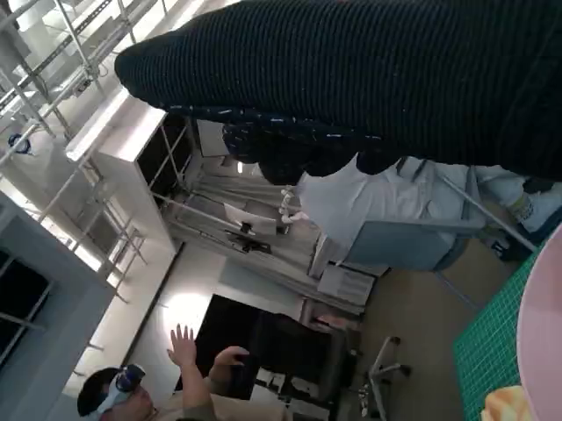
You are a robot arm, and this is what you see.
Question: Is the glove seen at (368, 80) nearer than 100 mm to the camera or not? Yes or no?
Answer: Yes

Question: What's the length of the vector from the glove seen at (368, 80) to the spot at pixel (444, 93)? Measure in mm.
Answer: About 14 mm

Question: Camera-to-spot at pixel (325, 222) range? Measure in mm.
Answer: About 1188 mm

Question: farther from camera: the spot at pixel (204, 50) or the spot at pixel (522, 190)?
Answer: The spot at pixel (522, 190)

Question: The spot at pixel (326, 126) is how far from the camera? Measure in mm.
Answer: About 77 mm

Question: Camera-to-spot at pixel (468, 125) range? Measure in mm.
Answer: About 67 mm

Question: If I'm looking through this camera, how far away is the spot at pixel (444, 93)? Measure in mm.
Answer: About 65 mm

